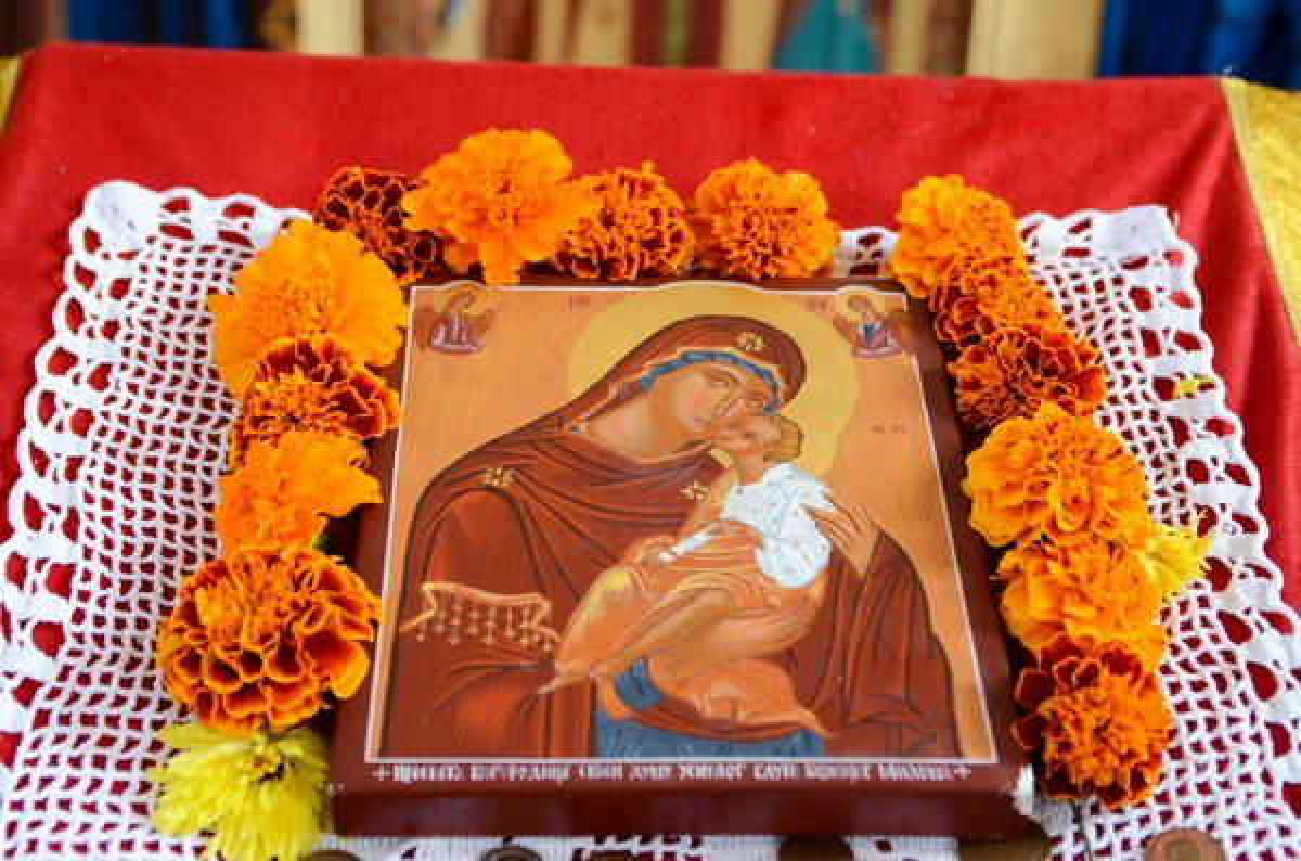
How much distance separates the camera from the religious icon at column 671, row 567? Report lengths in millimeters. It's 673 millimeters away.
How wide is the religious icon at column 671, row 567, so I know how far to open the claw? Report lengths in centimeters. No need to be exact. About 19 centimeters, judging by the image.
